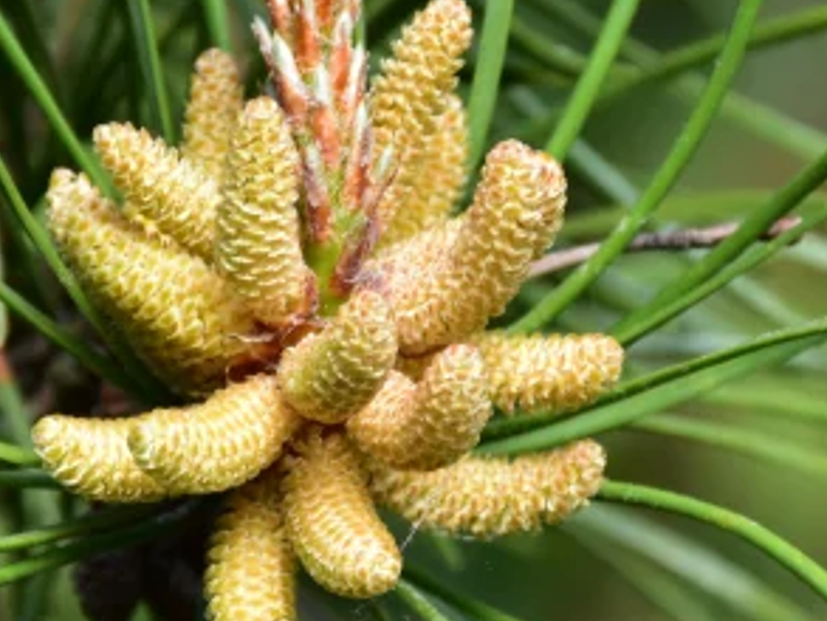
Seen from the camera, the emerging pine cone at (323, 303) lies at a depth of 0.16 m.
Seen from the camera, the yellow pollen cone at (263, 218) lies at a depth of 0.15 m.
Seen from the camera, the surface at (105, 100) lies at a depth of 0.18 m.
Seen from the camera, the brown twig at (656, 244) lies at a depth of 0.17 m.
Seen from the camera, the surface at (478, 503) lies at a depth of 0.15 m.
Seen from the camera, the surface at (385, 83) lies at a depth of 0.16 m.
